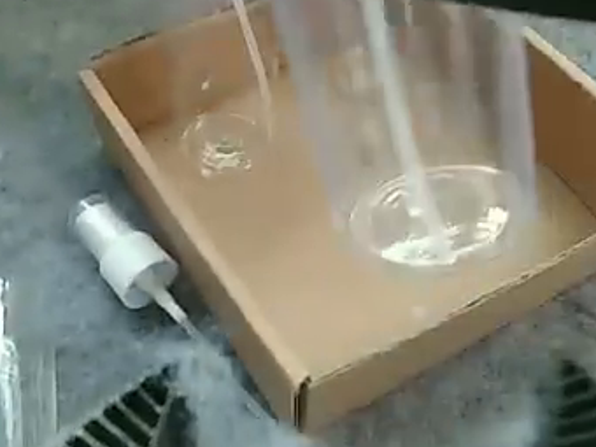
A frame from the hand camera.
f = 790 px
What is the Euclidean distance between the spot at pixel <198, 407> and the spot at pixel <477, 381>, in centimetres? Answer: 9.2 centimetres.
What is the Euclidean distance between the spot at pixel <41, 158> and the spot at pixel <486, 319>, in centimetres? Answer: 18.4 centimetres.
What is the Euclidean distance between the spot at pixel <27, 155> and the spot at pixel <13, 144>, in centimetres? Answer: 0.9 centimetres.
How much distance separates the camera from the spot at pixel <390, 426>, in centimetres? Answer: 25.4 centimetres.
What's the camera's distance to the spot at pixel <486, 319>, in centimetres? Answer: 25.6 centimetres.
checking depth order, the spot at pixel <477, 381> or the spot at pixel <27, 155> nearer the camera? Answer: The spot at pixel <477, 381>.
